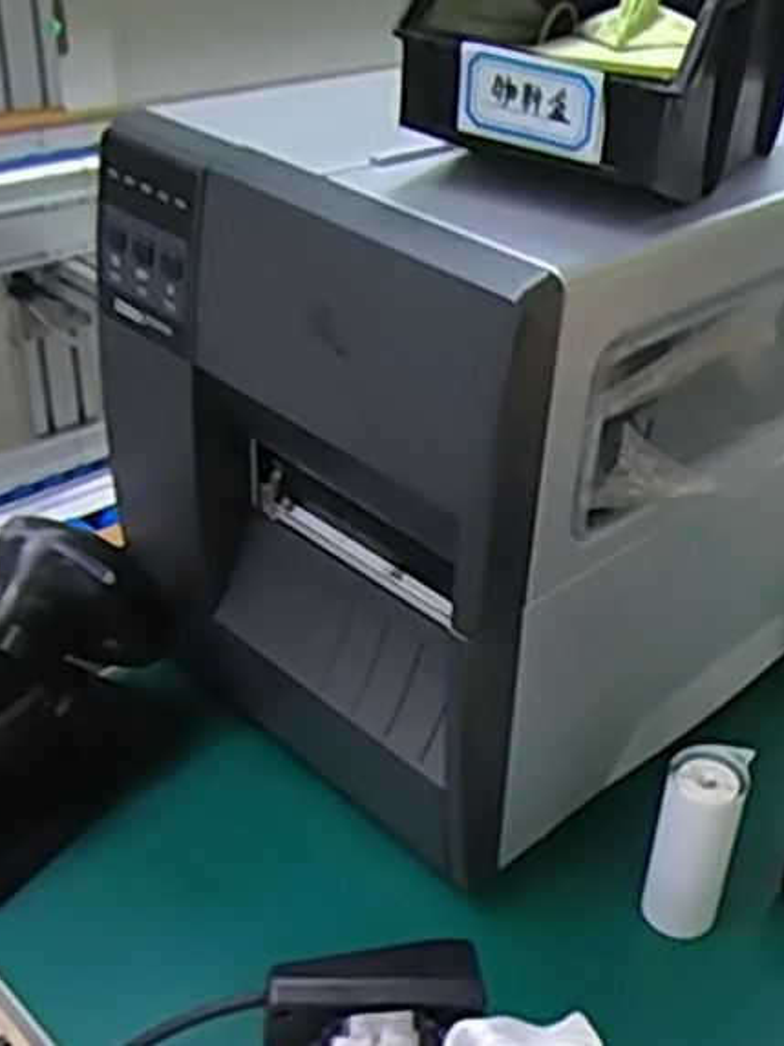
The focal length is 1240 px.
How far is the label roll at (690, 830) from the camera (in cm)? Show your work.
Opposite edges: (719, 744), (669, 939)
True size ≈ 8.6 cm
Size in the image = √((719 - 669)² + (939 - 744)²) = 201 px
Distance = focal length · true size / size in the image = 1240 · 8.6 / 201 = 53.1 cm
